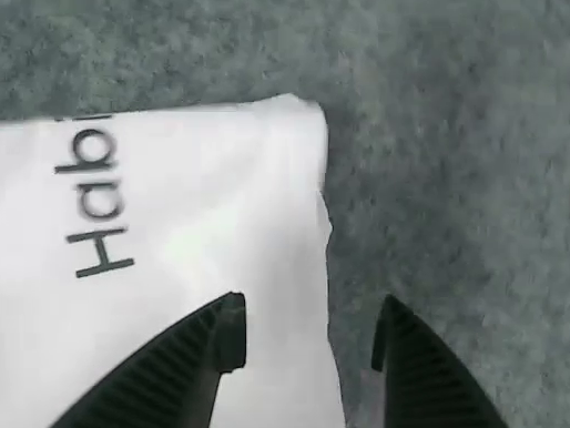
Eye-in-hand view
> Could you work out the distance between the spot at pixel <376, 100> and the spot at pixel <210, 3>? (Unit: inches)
about 3 in
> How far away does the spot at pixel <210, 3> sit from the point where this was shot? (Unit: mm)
about 187 mm
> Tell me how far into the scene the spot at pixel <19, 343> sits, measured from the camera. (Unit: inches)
about 6 in
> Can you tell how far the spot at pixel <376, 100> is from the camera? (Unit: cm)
about 21 cm
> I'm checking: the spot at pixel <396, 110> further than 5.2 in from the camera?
yep
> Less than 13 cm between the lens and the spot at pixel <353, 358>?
nope
